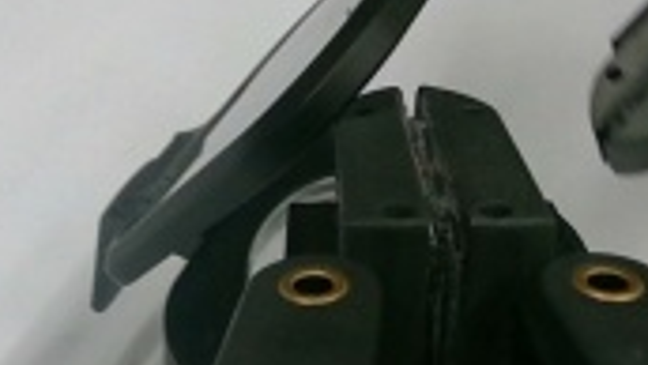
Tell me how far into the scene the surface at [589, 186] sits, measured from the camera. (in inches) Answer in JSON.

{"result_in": 11.7}

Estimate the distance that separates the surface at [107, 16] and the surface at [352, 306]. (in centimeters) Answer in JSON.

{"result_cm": 26.5}

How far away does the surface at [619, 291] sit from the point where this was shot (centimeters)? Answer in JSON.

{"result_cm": 7.8}

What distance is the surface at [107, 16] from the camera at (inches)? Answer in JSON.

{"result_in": 12.4}

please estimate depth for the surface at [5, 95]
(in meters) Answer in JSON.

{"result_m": 0.281}

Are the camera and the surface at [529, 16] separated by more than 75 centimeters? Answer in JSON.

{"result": false}

